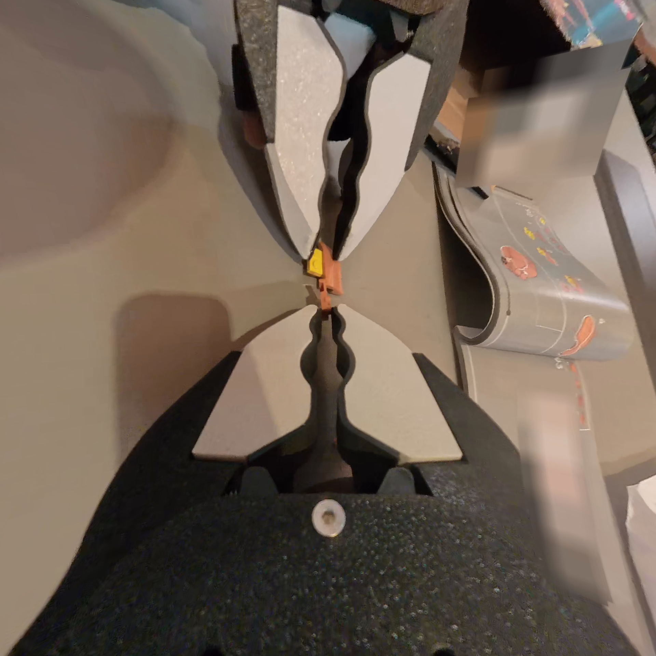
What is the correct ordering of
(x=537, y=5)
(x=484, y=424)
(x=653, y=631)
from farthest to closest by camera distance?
(x=537, y=5), (x=653, y=631), (x=484, y=424)

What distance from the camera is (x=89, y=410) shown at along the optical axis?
0.362ft

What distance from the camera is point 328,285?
0.157m

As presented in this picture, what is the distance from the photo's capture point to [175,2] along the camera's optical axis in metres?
0.180

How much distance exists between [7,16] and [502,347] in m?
0.327

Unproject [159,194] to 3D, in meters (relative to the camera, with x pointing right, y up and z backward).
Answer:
(-0.088, 0.069, -0.144)

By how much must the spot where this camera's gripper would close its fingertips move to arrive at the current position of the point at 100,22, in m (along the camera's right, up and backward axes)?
(-0.129, 0.164, -0.013)

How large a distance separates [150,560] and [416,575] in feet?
0.139

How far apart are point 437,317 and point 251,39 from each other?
169 millimetres

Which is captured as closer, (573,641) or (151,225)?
(573,641)

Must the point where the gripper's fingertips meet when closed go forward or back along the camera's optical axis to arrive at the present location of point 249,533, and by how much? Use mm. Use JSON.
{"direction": "back", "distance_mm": 97}

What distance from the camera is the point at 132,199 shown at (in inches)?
5.44

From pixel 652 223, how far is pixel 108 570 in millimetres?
612

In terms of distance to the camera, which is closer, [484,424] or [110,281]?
[484,424]

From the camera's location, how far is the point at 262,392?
0.261 ft

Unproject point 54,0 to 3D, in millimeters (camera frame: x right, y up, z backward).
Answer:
(-149, 179, -150)

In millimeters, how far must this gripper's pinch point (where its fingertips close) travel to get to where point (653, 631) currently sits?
311

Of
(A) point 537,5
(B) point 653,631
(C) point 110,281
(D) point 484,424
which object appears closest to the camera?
(D) point 484,424

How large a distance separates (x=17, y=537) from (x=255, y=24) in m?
0.195

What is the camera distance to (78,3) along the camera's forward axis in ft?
0.508

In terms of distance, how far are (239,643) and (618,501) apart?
30.2 cm

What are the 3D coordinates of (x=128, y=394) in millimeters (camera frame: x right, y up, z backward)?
(-84, -28, -116)

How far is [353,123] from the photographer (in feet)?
0.433

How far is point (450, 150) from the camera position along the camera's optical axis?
220 mm

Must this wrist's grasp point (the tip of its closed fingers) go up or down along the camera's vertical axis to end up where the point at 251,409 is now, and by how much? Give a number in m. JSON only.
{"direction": "down", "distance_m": 0.032}

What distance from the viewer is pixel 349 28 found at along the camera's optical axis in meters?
0.118

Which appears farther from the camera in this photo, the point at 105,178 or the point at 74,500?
the point at 105,178
